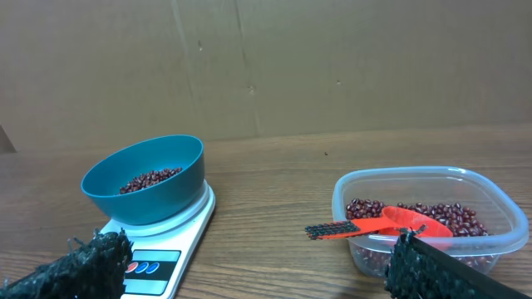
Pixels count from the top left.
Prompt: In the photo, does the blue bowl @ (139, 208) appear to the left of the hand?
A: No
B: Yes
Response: B

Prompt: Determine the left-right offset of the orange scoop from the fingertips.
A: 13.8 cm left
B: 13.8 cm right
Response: B

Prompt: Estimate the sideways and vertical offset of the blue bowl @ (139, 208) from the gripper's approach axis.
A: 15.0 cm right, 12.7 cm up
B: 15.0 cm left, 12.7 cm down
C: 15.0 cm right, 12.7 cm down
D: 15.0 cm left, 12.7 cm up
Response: B

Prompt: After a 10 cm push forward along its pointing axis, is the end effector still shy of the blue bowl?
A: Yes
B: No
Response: A

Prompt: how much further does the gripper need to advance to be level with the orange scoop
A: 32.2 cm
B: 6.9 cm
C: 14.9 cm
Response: C

